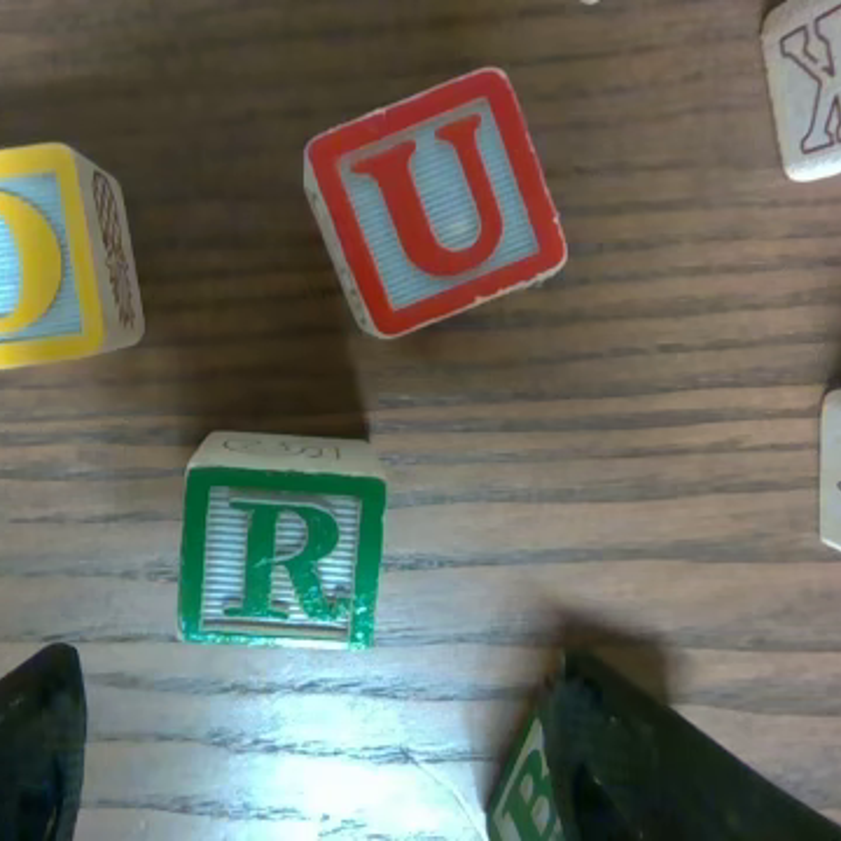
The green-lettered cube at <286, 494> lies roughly 28 mm from the fingertips.
